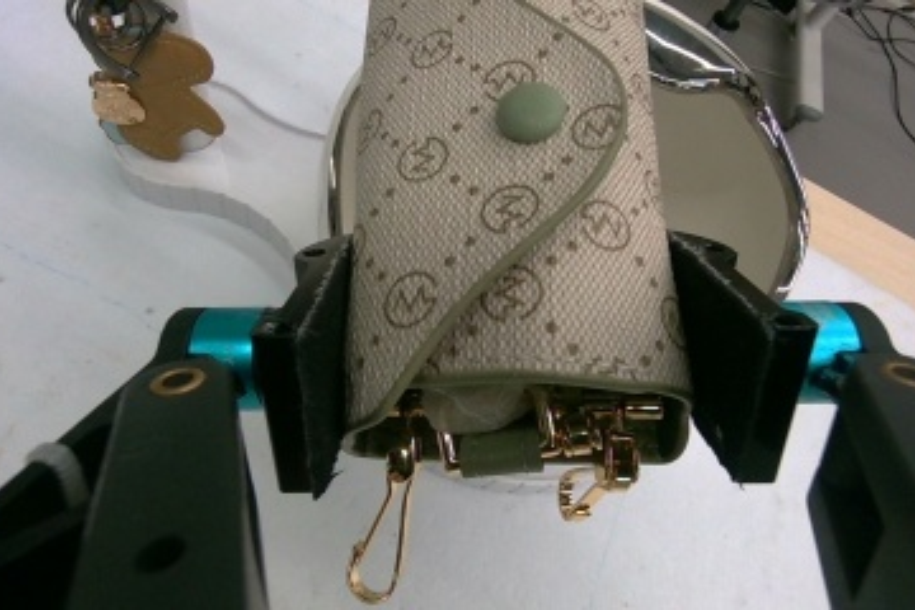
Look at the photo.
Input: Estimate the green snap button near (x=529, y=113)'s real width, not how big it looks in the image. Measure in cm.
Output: about 1.1 cm
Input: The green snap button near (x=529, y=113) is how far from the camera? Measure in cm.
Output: about 9.3 cm
